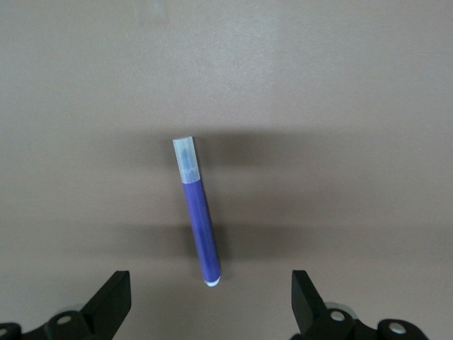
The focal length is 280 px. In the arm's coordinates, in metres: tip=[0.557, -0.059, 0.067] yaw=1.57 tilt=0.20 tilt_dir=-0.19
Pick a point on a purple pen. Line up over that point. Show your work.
Purple pen: at (199, 212)
Going straight down, the gripper lands at: (219, 222)
Offset right in the picture ≈ -0.015 m
Offset up in the picture ≈ 0.015 m
Picture right, in the arm's axes = (cos(yaw), sin(yaw)) = (cos(1.57), sin(1.57)) = (0.001, 1.000)
Picture up, in the arm's axes = (-sin(yaw), cos(yaw)) = (-1.000, 0.001)
Move = offset right · picture right + offset up · picture up = -0.015 · (0.001, 1.000) + 0.015 · (-1.000, 0.001) = (-0.015, -0.015) m
New position = tip + move = (0.557, -0.059) + (-0.015, -0.015) = (0.542, -0.074) m
Distance to move = √((-0.015)² + (-0.015)²) = 0.021 m
Lined up before moving (within 0.02 m)? 0.021 ≥ 0.02, so no
